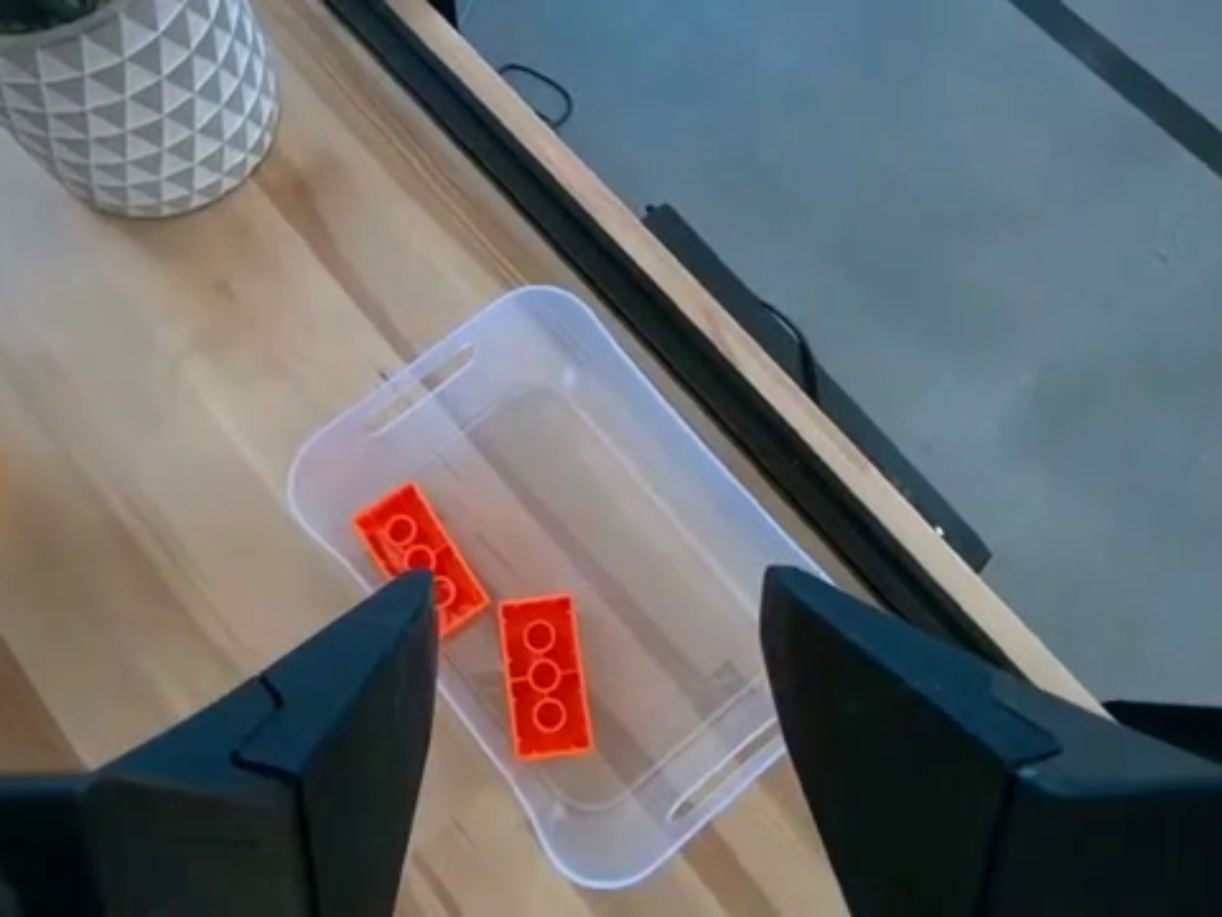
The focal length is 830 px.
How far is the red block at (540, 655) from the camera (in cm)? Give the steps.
True span ≈ 6.4 cm
Edges: (533, 600), (555, 754)
Span in pixels = sqrt((555 - 533)^2 + (754 - 600)^2) = 156 px
Depth = focal length * true span / span in pixels = 830 * 6.4 / 156 = 34.1 cm
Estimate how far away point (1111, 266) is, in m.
1.353
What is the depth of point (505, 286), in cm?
43.2
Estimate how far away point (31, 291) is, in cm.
42.8
